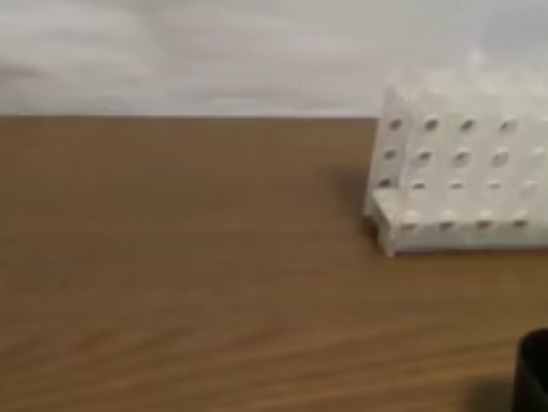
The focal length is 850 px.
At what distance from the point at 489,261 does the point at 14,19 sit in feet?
1.153

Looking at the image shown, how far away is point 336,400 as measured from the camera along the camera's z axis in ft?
1.231

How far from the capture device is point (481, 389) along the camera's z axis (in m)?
0.394

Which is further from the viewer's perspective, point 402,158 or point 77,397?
point 402,158

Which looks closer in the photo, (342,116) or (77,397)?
(77,397)

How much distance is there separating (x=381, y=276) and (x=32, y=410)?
0.206 meters

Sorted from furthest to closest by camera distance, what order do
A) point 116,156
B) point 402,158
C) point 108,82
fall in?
point 108,82 > point 116,156 > point 402,158

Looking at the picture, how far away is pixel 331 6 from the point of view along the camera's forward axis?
615mm

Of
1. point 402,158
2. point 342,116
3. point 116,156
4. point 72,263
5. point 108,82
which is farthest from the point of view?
point 342,116

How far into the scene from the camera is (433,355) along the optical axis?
1.352 feet

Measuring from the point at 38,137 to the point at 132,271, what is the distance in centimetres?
17.8

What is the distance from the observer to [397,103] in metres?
0.471

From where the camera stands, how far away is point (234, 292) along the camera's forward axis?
0.439 meters

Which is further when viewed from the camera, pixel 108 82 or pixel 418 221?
pixel 108 82

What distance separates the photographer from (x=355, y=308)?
43.9 cm

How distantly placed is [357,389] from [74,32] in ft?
1.116

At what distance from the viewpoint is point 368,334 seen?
0.421 metres

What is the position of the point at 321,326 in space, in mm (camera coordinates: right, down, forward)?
(22, 60, 422)

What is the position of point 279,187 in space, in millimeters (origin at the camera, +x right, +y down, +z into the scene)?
(2, -11, 548)

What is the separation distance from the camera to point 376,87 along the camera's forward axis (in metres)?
0.653

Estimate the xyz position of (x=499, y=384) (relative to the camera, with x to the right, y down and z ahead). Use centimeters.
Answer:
(10.2, 8.2, 39.8)

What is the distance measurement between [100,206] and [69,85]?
0.466 ft

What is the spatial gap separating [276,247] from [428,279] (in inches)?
3.34
